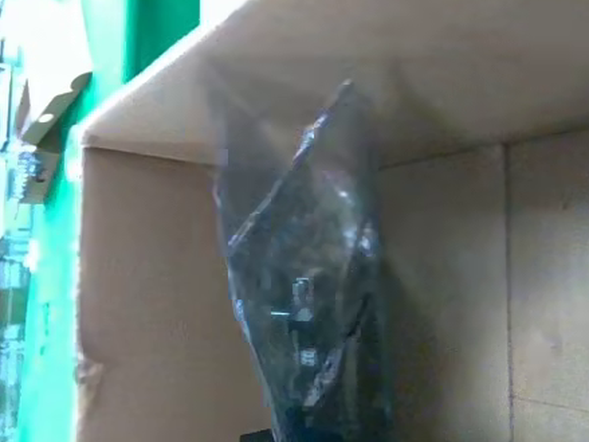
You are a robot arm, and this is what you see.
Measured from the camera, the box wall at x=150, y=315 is 25.4 centimetres away.
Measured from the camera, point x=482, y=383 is 25.3 centimetres away.
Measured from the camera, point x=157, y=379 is 25.3 centimetres away.
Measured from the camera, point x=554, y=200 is 23.2 centimetres away.
